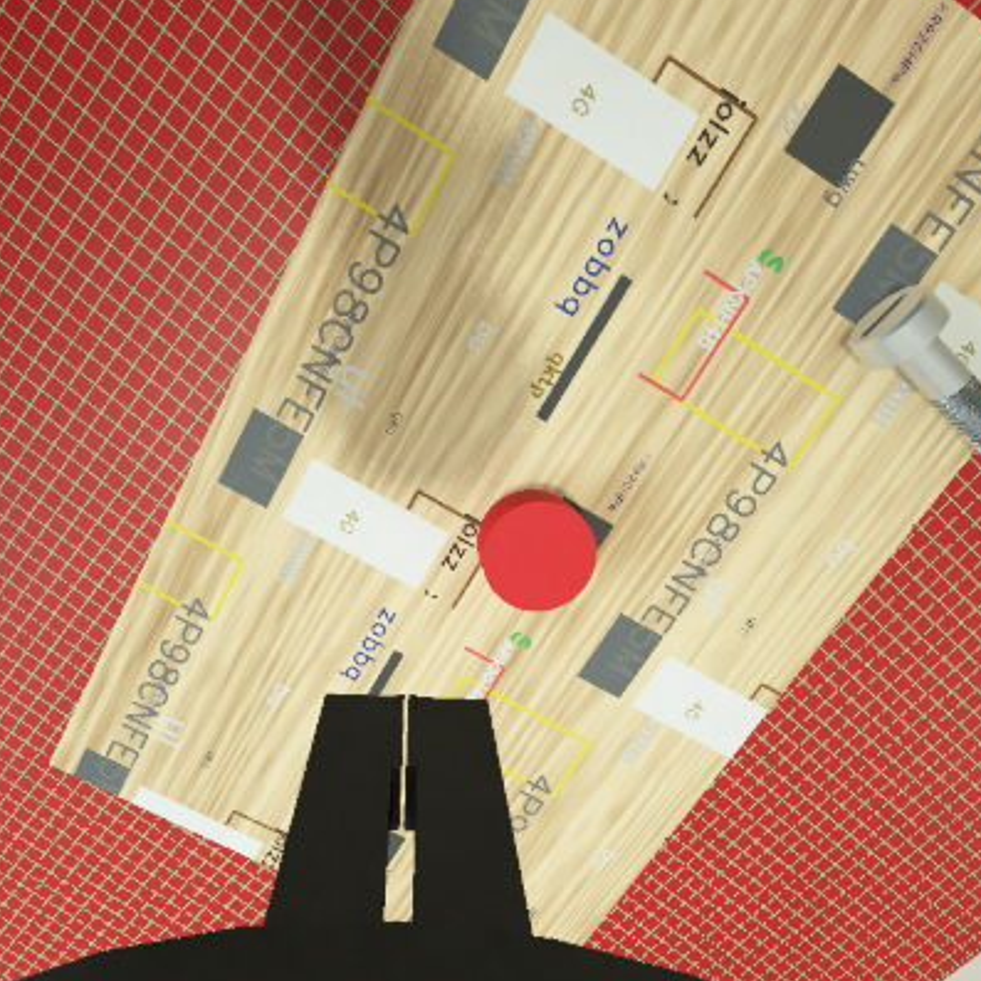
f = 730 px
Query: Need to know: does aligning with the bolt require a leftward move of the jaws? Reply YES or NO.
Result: NO
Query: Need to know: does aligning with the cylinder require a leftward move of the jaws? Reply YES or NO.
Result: NO
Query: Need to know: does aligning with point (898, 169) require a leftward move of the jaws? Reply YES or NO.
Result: NO
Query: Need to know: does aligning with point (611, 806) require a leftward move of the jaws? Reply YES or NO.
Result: NO
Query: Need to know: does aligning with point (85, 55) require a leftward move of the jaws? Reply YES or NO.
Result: YES
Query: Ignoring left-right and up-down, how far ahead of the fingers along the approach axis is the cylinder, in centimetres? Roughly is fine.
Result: 23 cm
